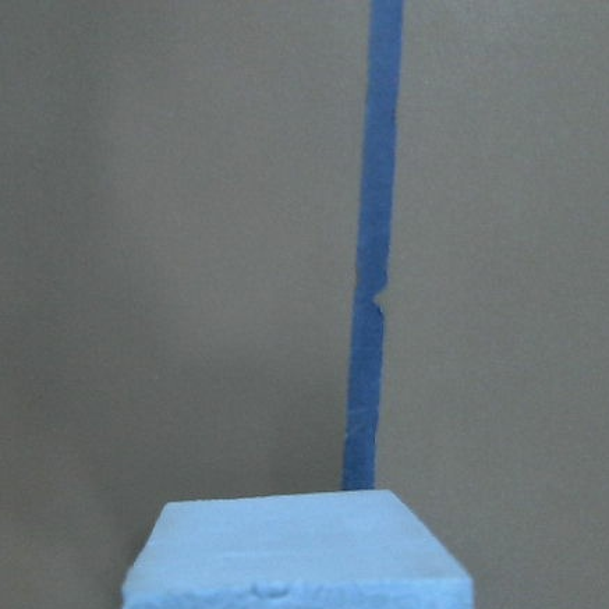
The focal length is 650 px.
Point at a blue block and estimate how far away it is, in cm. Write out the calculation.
Location: (324, 579)
Opposite edges: (127, 579), (470, 579)
Apparent size = 470 − 127 = 343 px
Actual size ≈ 5.6 cm
Distance from the camera = focal length × actual size / apparent size = 650 × 5.6 / 343 = 10.6 cm
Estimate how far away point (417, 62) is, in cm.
19.2
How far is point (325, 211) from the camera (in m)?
0.19
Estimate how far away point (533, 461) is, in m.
0.19
